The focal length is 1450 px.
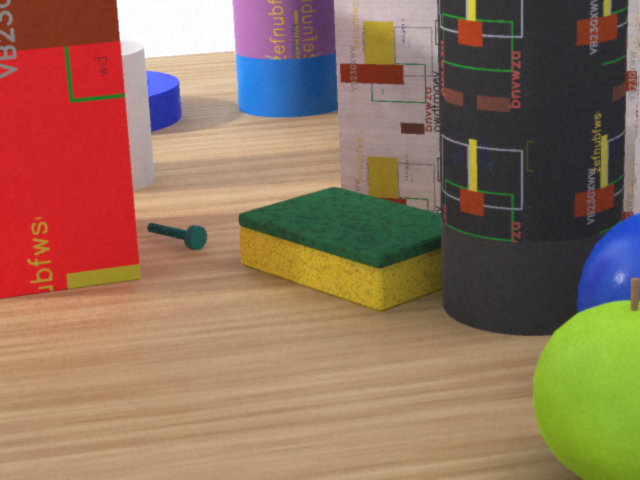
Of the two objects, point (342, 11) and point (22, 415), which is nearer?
point (22, 415)

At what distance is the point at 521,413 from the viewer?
1.705 feet

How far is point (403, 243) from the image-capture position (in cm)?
62.7

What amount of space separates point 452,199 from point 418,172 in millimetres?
157

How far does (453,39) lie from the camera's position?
22.52 inches

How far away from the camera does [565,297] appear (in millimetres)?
585

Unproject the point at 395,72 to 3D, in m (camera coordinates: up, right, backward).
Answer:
(0.085, 0.038, -0.738)

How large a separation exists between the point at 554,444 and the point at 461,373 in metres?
0.106

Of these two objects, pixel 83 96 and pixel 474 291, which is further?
pixel 83 96

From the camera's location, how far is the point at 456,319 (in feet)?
1.998

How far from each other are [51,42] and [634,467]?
0.327 meters

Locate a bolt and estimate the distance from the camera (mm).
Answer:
(189, 237), 710 mm

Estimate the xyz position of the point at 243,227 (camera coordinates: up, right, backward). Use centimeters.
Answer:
(0.6, -3.6, -68.1)

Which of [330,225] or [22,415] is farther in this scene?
[330,225]

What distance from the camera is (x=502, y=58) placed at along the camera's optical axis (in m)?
0.558

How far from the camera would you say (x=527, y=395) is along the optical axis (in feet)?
1.753

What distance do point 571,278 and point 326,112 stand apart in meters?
0.432

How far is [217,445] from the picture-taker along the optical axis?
50.5cm
